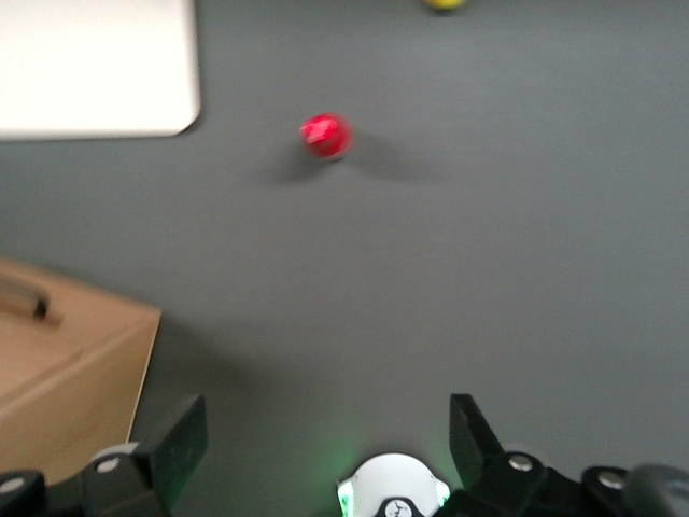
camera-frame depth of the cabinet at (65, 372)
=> 45.5 centimeters
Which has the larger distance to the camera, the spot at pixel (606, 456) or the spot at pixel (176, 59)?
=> The spot at pixel (606, 456)
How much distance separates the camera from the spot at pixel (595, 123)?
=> 59.3 centimeters
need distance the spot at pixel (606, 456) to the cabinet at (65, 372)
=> 81.0 centimeters
